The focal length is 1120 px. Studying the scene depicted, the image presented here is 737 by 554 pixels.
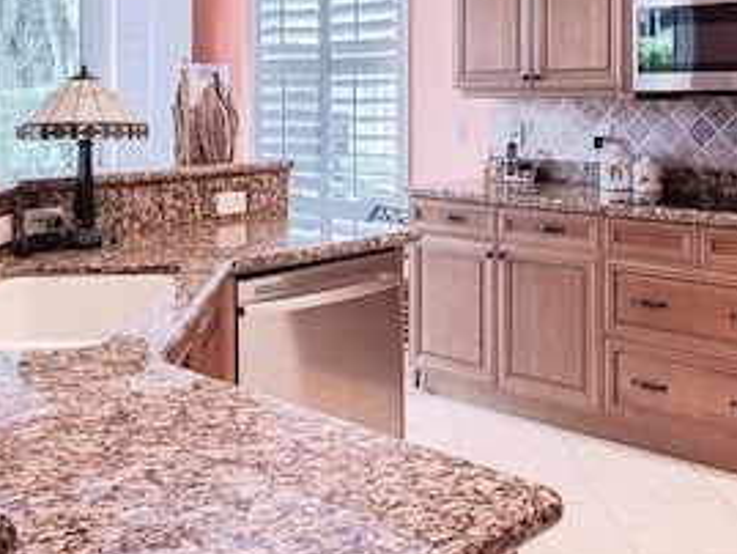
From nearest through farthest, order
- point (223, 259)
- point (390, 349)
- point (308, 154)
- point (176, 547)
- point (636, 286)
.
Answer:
1. point (176, 547)
2. point (223, 259)
3. point (390, 349)
4. point (636, 286)
5. point (308, 154)

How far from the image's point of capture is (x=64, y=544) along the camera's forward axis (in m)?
1.04

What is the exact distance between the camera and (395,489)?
3.83 feet

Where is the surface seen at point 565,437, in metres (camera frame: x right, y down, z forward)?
(0.77, 0.63, 4.36)

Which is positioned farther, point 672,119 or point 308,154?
point 308,154

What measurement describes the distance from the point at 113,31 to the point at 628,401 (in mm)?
3948

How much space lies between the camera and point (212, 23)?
666 cm

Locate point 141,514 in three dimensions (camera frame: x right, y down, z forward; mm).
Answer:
(-223, 233, 1113)

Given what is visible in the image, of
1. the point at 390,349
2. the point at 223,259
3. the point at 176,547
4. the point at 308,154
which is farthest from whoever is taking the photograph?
the point at 308,154

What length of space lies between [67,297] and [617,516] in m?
1.85

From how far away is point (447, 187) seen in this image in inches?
188

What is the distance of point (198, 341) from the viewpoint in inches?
99.2

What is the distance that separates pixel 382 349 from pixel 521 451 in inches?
41.9

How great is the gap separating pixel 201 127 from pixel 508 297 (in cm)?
147

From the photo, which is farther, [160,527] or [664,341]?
[664,341]

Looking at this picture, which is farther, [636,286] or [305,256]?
[636,286]

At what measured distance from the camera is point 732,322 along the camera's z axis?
12.4ft

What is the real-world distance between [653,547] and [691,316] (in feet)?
3.08

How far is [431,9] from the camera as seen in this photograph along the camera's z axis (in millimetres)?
5386

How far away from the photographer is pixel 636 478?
153 inches

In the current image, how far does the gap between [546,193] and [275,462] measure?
349 cm

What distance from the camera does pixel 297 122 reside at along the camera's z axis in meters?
6.13

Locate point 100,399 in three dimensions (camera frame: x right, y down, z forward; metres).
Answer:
(-0.37, 0.17, 1.56)
